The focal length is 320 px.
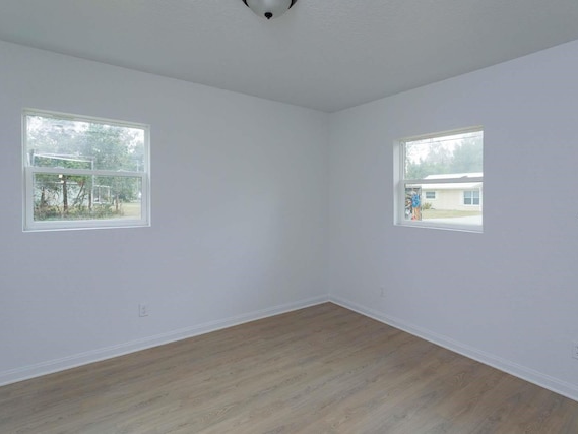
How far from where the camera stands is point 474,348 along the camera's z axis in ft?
9.53

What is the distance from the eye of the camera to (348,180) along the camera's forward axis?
4164mm

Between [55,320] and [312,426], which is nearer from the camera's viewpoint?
[312,426]

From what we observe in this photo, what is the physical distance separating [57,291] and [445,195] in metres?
3.64

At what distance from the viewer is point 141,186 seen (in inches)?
122

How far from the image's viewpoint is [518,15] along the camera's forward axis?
6.53 ft

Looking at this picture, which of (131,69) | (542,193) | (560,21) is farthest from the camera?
(131,69)

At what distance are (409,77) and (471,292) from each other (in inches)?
81.7

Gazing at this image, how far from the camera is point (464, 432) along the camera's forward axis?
1998 millimetres

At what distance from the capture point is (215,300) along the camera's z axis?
352cm

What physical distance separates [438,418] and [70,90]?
12.2 feet

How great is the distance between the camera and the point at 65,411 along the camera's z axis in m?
2.19

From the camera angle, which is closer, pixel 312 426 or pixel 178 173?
pixel 312 426

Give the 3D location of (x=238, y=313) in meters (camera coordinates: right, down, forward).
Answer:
(-0.58, 1.11, 3.69)

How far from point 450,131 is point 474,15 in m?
1.23

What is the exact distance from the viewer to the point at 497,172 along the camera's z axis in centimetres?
273

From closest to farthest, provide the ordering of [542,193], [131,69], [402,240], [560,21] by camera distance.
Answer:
[560,21] < [542,193] < [131,69] < [402,240]

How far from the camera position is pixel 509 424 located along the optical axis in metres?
2.07

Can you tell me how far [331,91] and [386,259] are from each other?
1.98 metres

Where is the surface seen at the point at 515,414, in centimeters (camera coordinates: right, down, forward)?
(153, 133, 216)

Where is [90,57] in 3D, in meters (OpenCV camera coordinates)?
(-1.65, -1.33, 2.68)

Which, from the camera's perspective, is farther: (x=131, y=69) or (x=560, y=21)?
(x=131, y=69)

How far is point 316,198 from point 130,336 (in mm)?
2682
